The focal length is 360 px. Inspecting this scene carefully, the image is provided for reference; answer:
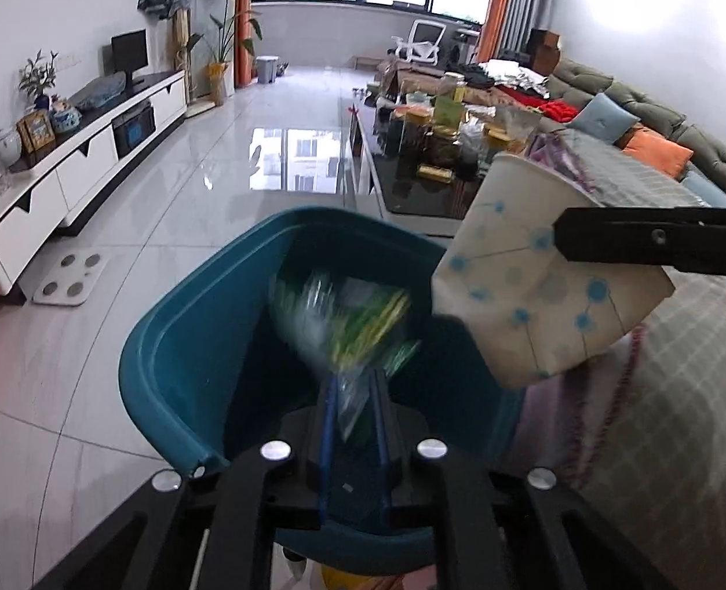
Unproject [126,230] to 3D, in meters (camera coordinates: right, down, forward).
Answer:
(-0.939, -0.253, 1.175)

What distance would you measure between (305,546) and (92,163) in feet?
5.504

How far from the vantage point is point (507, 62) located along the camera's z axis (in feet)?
7.637

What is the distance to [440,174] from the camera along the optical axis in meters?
0.872

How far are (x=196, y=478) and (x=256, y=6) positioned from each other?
4695mm

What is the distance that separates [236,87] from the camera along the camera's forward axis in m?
2.760

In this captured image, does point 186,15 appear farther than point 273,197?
Yes

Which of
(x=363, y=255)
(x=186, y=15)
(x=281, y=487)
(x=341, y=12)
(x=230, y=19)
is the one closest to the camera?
(x=281, y=487)

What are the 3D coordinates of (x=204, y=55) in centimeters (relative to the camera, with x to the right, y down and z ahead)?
(-125.2, -190.5, 216.8)

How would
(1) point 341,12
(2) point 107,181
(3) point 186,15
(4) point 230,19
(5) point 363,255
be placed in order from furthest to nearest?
(1) point 341,12
(4) point 230,19
(3) point 186,15
(2) point 107,181
(5) point 363,255

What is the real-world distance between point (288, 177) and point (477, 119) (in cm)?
91.8

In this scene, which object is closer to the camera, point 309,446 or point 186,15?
point 309,446

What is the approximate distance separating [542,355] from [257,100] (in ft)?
9.911

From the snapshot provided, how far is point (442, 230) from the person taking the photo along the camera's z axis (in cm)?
75.8

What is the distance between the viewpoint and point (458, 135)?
946mm

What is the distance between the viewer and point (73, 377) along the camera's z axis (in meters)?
0.715

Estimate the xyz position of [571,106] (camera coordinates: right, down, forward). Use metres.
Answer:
(1.461, -1.301, 1.920)

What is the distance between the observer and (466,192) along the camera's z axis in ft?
2.831

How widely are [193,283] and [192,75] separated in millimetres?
2920

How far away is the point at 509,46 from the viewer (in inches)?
102.40

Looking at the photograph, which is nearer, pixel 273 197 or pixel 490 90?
pixel 273 197

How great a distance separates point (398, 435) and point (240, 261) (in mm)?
169

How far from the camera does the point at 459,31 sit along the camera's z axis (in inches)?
128.03
